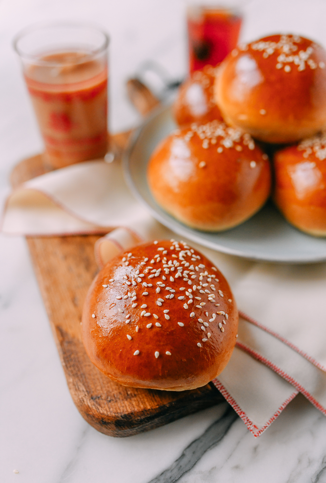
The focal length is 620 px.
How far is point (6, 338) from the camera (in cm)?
41.5
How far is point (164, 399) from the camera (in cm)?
37.1
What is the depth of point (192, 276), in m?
0.378
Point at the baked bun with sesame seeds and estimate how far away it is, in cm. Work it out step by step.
Location: (160, 318)
Edges: (83, 311), (237, 325)
Size in the image = sqrt((237 - 83)^2 + (325 - 311)^2) = 155 px
Actual size ≈ 9.0 cm
Depth = focal length * actual size / size in the image = 620 * 9.0 / 155 = 36.0 cm
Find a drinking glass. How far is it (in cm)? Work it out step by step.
Location: (67, 88)
Edges: (57, 24), (78, 162)
Size in the image = sqrt((78 - 57)^2 + (162 - 24)^2) = 140 px
Actual size ≈ 11.2 cm
Depth = focal length * actual size / size in the image = 620 * 11.2 / 140 = 49.6 cm
